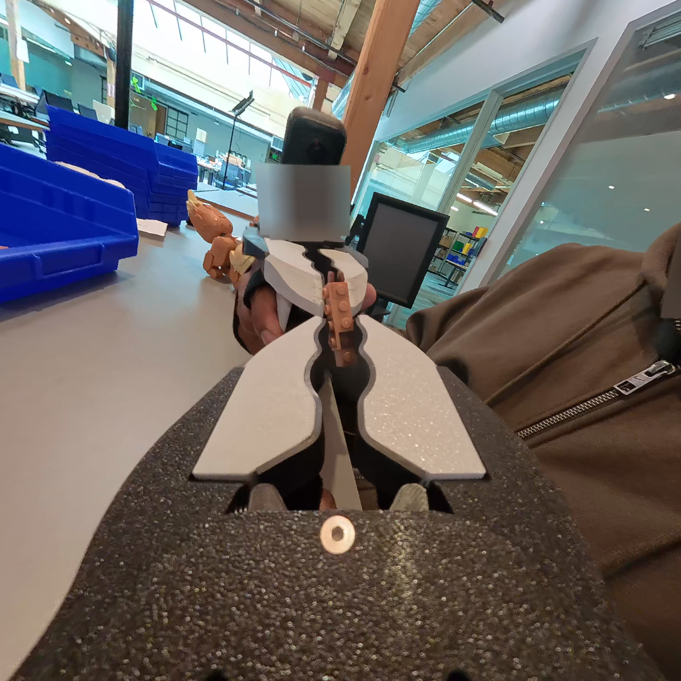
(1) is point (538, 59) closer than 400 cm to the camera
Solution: yes
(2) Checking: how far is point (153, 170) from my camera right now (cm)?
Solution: 77 cm
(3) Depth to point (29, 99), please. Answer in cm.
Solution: 402 cm
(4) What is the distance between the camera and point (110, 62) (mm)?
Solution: 4713 mm
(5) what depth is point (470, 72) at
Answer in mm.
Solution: 2919 mm
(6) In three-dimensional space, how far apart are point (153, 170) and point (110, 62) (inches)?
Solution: 259 in
